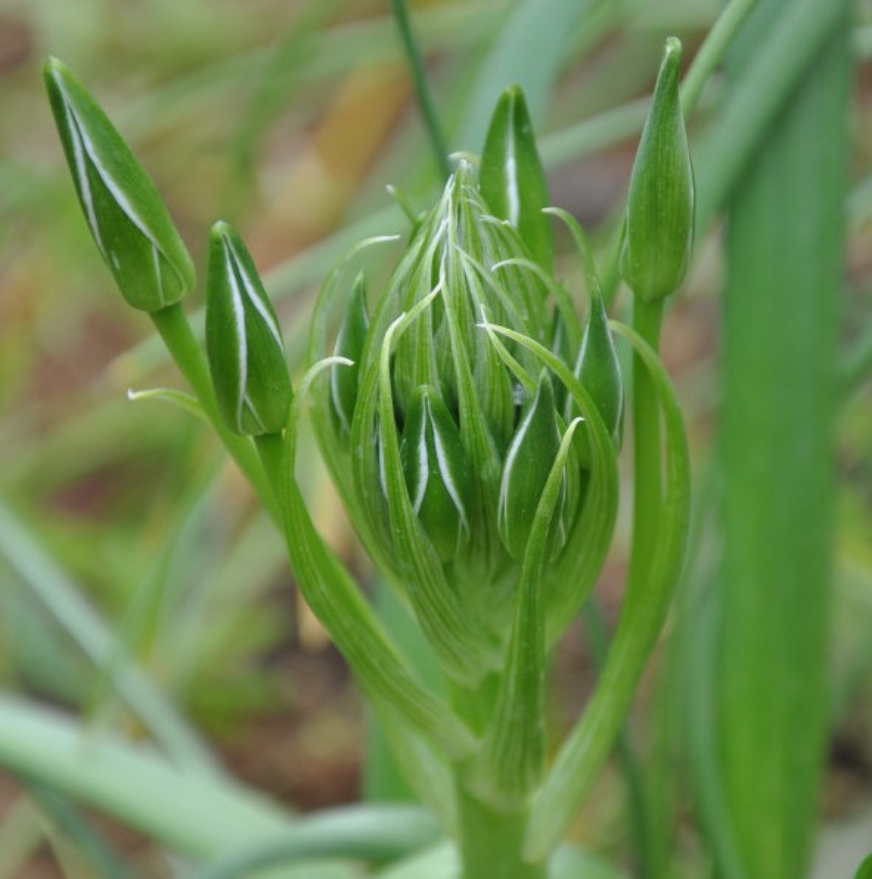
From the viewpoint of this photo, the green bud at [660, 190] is 13.3 cm away.
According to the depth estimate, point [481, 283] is 13.3 cm from the camera.
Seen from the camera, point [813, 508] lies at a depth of 18.4 cm.
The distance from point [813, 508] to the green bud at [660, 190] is 6.0 cm.
